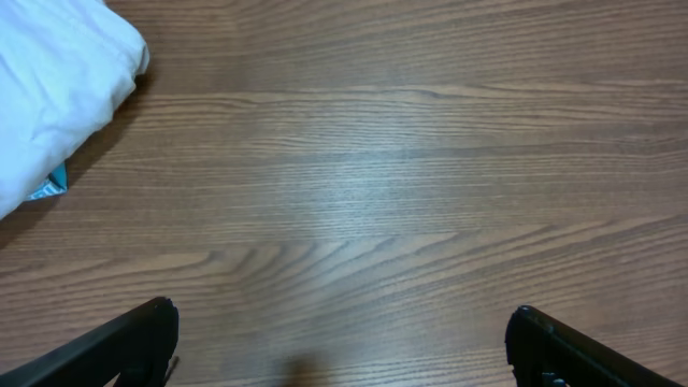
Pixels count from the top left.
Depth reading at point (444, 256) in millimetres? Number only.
364

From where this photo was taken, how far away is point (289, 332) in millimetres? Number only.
339

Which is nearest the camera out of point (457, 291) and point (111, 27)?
point (111, 27)

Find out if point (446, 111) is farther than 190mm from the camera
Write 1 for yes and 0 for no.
1

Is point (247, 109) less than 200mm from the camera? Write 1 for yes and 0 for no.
0

